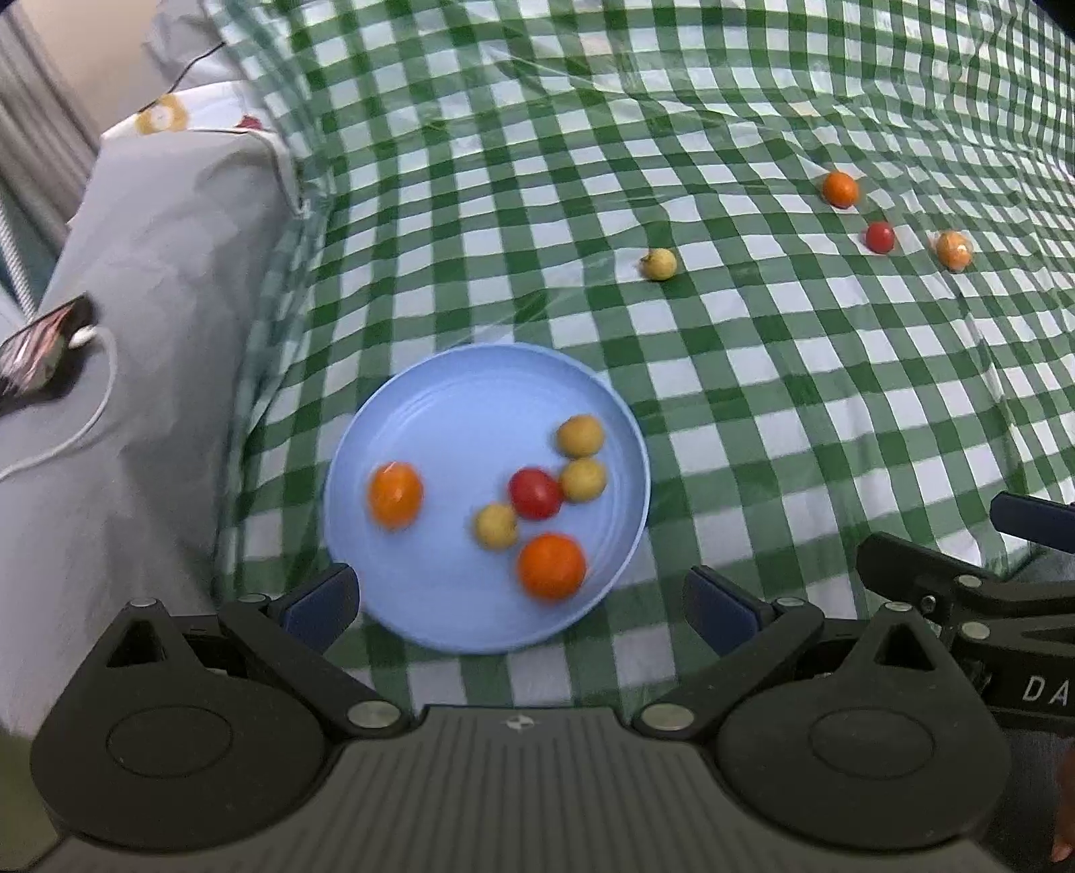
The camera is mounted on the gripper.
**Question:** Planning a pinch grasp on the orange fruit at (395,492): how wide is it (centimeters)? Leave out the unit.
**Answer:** 3.3

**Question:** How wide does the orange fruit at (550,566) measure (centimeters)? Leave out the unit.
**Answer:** 3.7

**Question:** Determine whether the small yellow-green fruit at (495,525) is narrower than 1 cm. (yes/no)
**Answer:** No

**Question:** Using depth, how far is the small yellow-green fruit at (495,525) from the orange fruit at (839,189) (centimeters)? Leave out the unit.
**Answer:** 44.2

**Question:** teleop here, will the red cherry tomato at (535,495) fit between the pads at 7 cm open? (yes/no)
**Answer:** Yes

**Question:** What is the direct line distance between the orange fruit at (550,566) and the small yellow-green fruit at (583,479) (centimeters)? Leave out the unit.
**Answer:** 5.5

